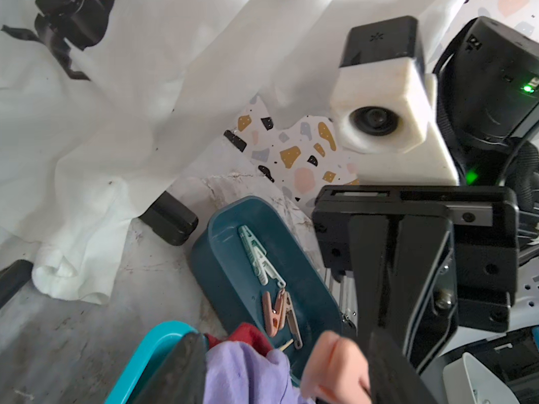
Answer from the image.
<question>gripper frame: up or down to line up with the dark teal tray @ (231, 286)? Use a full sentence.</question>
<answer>In the tool frame, the vertical direction toward the dark teal tray @ (231, 286) is down.</answer>
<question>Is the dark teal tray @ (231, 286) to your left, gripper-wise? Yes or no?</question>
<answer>Yes.</answer>
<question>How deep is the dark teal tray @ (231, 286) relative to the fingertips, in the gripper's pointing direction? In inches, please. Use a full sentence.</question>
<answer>The approach-axis offset between the TCP and the dark teal tray @ (231, 286) is 9.4 inches.</answer>
